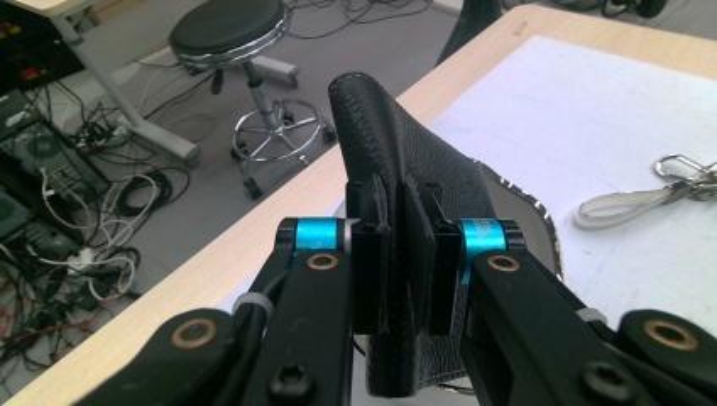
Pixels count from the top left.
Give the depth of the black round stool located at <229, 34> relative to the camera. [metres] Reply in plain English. Relative to the camera, the black round stool located at <229, 34> sits at a depth of 0.898 m.
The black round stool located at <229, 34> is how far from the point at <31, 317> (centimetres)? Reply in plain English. Straight-line distance, the point at <31, 317> to the black round stool located at <229, 34>: 99.2 cm.
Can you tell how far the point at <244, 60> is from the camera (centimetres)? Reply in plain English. From where the picture was taken, the point at <244, 60> is about 90.6 cm away.
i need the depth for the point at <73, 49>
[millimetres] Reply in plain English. The point at <73, 49> is at a depth of 1263 mm.
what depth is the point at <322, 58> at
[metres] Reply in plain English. The point at <322, 58> lies at roughly 1.755 m from the camera.
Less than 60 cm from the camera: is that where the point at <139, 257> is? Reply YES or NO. NO
